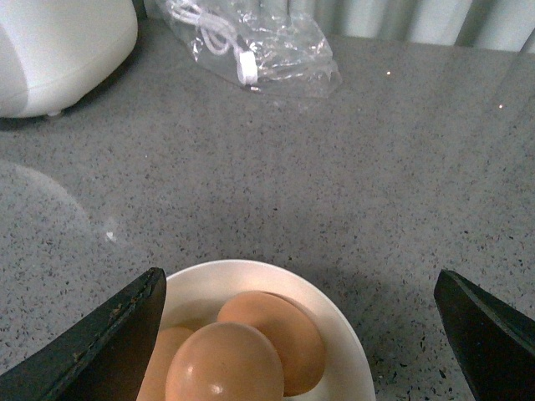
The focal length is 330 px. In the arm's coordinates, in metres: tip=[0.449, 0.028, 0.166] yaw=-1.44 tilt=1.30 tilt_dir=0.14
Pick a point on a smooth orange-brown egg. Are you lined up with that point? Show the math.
Smooth orange-brown egg: pixel (294, 336)
Going straight down, the gripper lands at: (288, 356)
Gap right in the image ≈ 0.003 m
Gap up in the image ≈ 0.008 m
Image right, in the arm's axes = (cos(yaw), sin(yaw)) = (cos(-1.44), sin(-1.44)) = (0.130, -0.991)
Image up, in the arm's axes = (-sin(yaw), cos(yaw)) = (0.991, 0.130)
Move = gap right × image right + gap up × image up = 0.003 × (0.130, -0.991) + 0.008 × (0.991, 0.130) = (0.008, -0.002) m
New position = tip + move = (0.449, 0.028) + (0.008, -0.002) = (0.457, 0.026) m
Distance to move = √(0.008² + (-0.002)²) = 0.008 m
Lined up (within 0.02 m)? 0.008 < 0.02, so yes
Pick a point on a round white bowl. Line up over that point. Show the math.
Round white bowl: pixel (199, 288)
Going straight down, the gripper lands at: (288, 356)
Gap right in the image ≈ -0.044 m
Gap up in the image ≈ 0.032 m
Image right, in the arm's axes = (cos(yaw), sin(yaw)) = (cos(-1.44), sin(-1.44)) = (0.130, -0.991)
Image up, in the arm's axes = (-sin(yaw), cos(yaw)) = (0.991, 0.130)
Move = gap right × image right + gap up × image up = -0.044 × (0.130, -0.991) + 0.032 × (0.991, 0.130) = (0.026, 0.048) m
New position = tip + move = (0.449, 0.028) + (0.026, 0.048) = (0.475, 0.076) m
Distance to move = √(0.026² + 0.048²) = 0.055 m
Lined up to begin with (within 0.02 m)? 0.055 ≥ 0.02, so no
